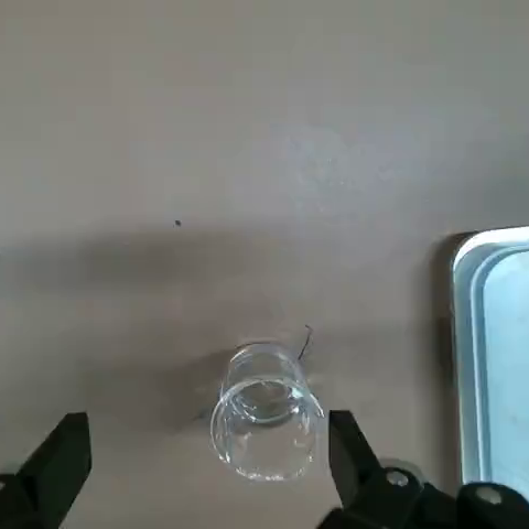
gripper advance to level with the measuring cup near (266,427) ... 8.5 cm
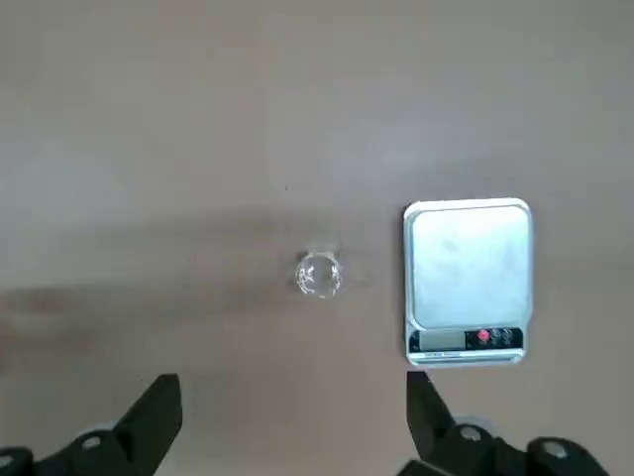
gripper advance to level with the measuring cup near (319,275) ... 32.2 cm
